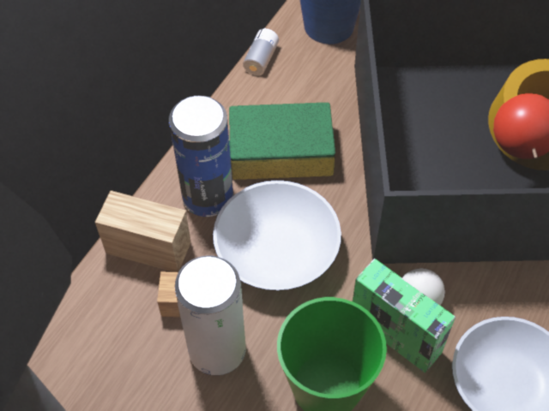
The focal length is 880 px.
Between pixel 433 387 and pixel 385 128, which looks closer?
pixel 433 387

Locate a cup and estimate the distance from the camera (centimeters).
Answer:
(330,353), 80.7 centimeters

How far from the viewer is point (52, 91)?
4.013ft

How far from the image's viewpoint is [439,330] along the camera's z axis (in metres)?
0.74

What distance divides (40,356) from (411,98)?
0.48 m

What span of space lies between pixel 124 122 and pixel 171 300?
0.69 m

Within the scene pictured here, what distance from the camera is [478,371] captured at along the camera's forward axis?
79.9 centimetres

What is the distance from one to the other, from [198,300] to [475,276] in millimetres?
303

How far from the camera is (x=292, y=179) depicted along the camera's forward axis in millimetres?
922

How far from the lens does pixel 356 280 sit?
2.535 feet

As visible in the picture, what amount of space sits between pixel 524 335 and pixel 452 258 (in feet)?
0.34

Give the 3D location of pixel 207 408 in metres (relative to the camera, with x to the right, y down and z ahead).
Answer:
(-0.060, 0.182, 0.785)

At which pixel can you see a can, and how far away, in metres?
[212,314], 0.695 metres

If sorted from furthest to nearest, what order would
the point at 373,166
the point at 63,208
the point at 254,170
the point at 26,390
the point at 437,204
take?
the point at 63,208, the point at 254,170, the point at 373,166, the point at 437,204, the point at 26,390

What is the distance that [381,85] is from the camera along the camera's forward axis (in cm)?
98.8

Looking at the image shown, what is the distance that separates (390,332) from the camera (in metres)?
0.80

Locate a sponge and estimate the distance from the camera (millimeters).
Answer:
(281,140), 900 millimeters

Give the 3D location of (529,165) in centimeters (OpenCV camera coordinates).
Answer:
(26.0, -4.1, 89.9)

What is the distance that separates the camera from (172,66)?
152.1 centimetres

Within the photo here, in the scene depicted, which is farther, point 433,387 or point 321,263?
point 321,263
